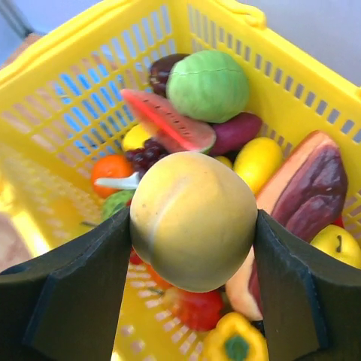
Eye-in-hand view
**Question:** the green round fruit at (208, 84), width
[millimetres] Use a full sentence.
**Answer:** A gripper closing on the green round fruit at (208, 84) needs an opening of about 94 millimetres.

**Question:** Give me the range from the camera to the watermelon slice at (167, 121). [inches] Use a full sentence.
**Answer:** In this image, the depth of the watermelon slice at (167, 121) is roughly 14.0 inches.

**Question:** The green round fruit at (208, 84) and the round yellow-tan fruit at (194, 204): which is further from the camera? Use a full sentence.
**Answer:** Of the green round fruit at (208, 84) and the round yellow-tan fruit at (194, 204), the one with the larger depth is the green round fruit.

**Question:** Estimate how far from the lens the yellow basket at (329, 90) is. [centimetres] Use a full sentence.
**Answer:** From where the picture was taken, the yellow basket at (329, 90) is about 28.9 centimetres away.

